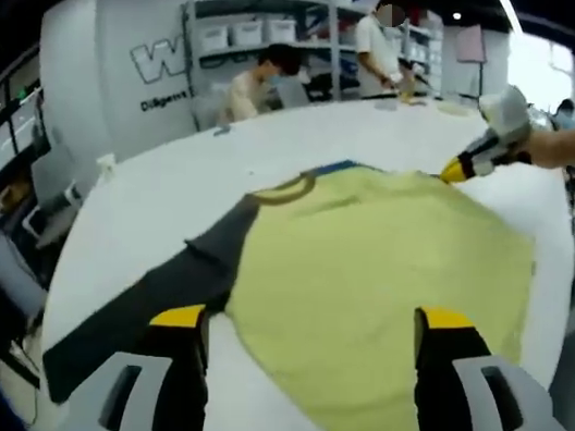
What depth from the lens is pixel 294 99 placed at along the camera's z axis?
2033 mm

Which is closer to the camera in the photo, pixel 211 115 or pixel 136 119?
pixel 211 115

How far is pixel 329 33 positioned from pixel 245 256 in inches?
109.30

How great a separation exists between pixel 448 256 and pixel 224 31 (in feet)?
7.590

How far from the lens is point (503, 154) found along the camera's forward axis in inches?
8.36

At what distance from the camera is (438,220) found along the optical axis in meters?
0.287

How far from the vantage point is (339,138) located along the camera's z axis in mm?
626

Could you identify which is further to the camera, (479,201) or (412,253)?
(479,201)

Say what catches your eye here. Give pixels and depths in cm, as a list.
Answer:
- grey sleeve (143, 296): 23.3 cm

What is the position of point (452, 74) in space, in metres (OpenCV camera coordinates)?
(3.098, -2.725, 2.985)

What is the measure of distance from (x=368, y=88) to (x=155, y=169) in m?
1.439

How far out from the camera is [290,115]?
96.0 centimetres

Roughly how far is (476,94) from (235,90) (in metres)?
2.062

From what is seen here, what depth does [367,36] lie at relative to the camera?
3.781ft

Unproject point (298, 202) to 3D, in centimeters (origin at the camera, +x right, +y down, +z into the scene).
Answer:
(1.8, -1.9, 35.8)

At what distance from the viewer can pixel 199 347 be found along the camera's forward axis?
8.3 centimetres

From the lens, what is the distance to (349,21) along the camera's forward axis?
221.2 centimetres

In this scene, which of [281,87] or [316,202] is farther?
[281,87]
